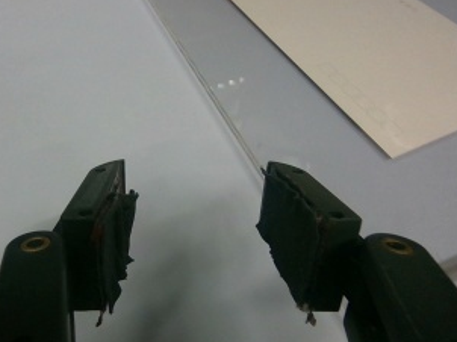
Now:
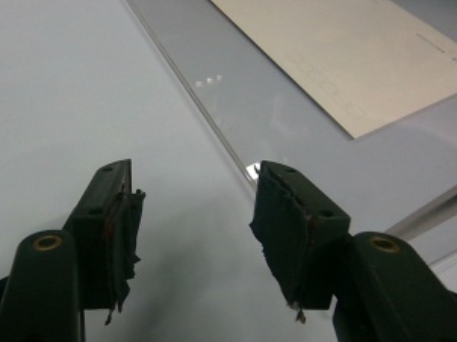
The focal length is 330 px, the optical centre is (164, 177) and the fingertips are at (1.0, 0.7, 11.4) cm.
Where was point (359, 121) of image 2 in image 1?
[396, 139]
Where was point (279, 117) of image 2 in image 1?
[306, 127]
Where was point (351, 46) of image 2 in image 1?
[388, 57]
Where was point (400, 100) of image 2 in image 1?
[443, 118]
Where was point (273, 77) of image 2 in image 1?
[300, 85]
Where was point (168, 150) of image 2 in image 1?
[182, 152]
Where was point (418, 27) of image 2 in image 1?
out of view
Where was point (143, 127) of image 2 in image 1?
[156, 128]
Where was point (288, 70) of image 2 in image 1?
[317, 78]
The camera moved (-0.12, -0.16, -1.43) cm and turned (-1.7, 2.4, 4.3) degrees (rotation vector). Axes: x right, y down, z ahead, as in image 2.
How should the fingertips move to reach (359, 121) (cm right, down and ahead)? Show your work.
Same point in image 1: (396, 139)
Lens distortion: small
With the camera's turn undone = (396, 139) rotated by (1.7, -2.4, -4.3) degrees = (373, 114)
Parallax in x = 373 - 359 = 14 px
Pixels from centre = 373 - 164 = 209 px
Depth = (focal length · move right - pixels from centre · move ahead) / parallax = (330 · (-0.12) - 209 · (-1.43)) / 14 = (-39.6 - (-298.87)) / 14 = 259.27 / 14 = 18.5 cm
Right of the camera = (x - centre x) · depth / focal length = (359 - 164) · 18.5 / 330 = 10.9 cm
Down from the camera = (y - centre y) · depth / focal length = (121 - 177) · 18.5 / 330 = -3.1 cm
Offset = (right, down, depth) - fingertips = (10.9, -3.1, 18.5) - (1.0, 0.7, 11.4) = (9.9, -3.8, 7.1) cm
Between the fingers? no
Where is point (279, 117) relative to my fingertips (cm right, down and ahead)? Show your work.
Same point in image 1: (306, 127)
Lens distortion: small
With the camera's turn undone = (306, 127) rotated by (1.7, -2.4, -4.3) degrees = (286, 108)
Parallax in y = 108 - 117 = -9 px, too small to triangulate
Estimated depth ≈ 17.5 cm
Right of the camera = (x - centre x) · depth / focal length = (279 - 164) · 17.5 / 330 = 6.1 cm
Down from the camera = (y - centre y) · depth / focal length = (117 - 177) · 17.5 / 330 = -3.2 cm
Offset = (right, down, depth) - fingertips = (6.1, -3.2, 17.5) - (1.0, 0.7, 11.4) = (5.1, -3.9, 6.1) cm
Between the fingers? no
